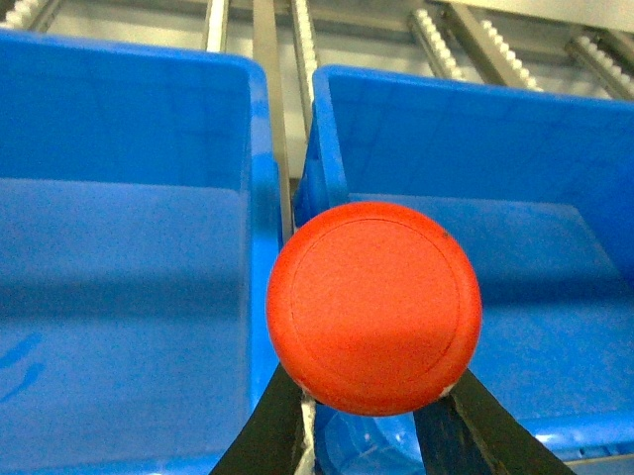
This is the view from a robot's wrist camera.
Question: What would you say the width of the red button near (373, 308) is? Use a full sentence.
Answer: The estimated width of the red button near (373, 308) is 3.6 cm.

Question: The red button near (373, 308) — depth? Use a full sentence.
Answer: Along the camera's viewing axis, the red button near (373, 308) is 6.6 cm out.

